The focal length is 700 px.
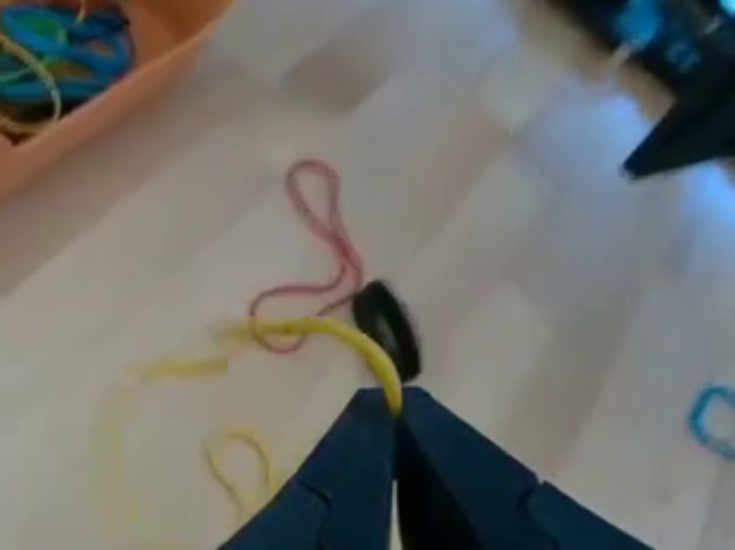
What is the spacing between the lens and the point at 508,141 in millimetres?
520

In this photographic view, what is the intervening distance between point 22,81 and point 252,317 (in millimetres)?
160

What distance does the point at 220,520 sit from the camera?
12.08 inches

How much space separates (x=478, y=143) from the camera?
504 millimetres

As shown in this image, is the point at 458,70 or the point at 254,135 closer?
the point at 254,135

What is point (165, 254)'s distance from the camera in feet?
1.162

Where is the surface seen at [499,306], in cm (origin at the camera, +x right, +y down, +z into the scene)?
(8.0, 2.0, 44.3)

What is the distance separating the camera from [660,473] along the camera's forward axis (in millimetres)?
441

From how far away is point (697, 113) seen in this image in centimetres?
40.3

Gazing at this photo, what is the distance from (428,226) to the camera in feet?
1.465

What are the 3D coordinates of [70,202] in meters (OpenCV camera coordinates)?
(-0.150, -0.037, 0.342)

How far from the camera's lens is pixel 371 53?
497mm

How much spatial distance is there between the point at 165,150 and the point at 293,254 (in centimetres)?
9.1

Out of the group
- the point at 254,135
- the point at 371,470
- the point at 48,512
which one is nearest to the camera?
the point at 371,470

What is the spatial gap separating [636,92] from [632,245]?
17.2 centimetres

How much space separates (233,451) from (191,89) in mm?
214

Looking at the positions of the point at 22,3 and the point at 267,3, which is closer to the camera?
the point at 22,3

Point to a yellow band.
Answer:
(374, 358)
